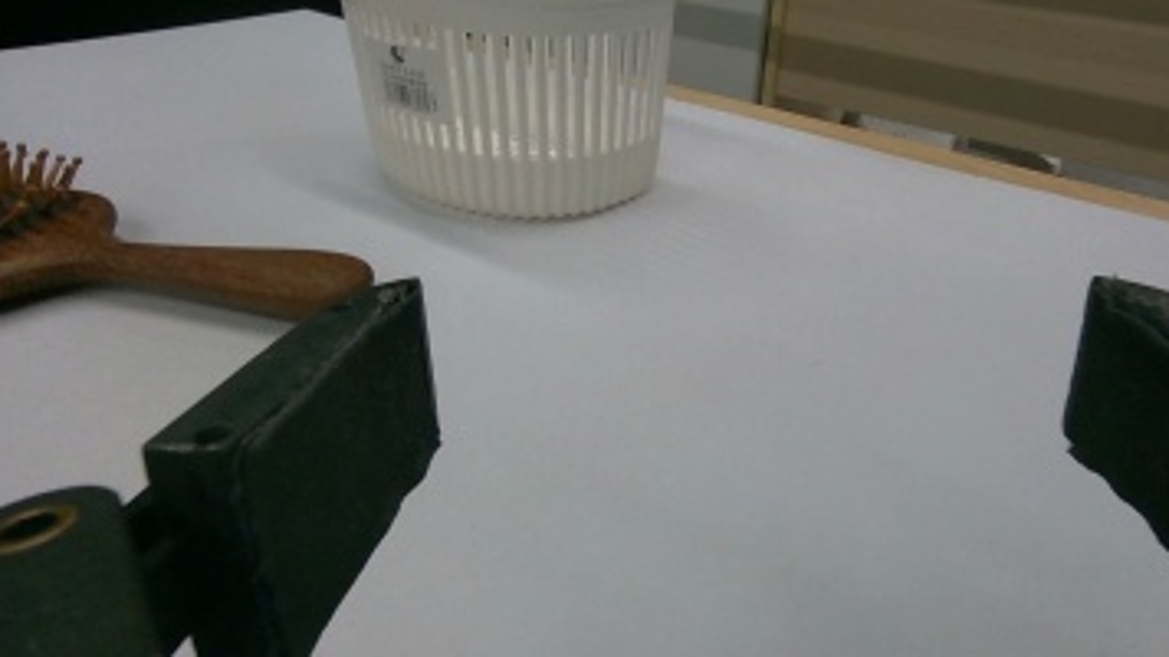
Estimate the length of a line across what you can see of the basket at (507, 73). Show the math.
Actual size ≈ 14.0 cm
Edge pixels: (361, 82), (672, 16)
Size in the image = √((672 − 361)² + (82 − 16)²) = 318 px
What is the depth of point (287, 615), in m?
0.063
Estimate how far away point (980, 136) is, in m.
1.390
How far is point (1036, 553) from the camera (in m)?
0.181
